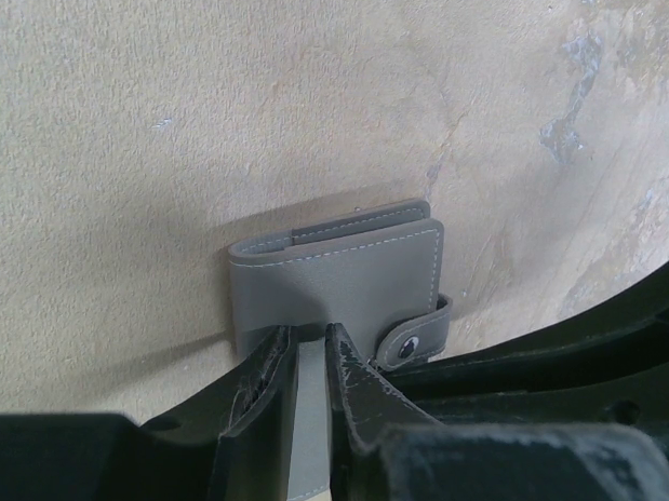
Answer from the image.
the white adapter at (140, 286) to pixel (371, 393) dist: No white adapter in view.
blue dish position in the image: Not visible.
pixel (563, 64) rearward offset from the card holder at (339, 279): 0.053 metres.
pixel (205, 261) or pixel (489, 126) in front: Pixel (205, 261).
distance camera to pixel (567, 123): 0.218 metres.
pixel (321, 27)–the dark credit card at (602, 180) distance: Not in the image.
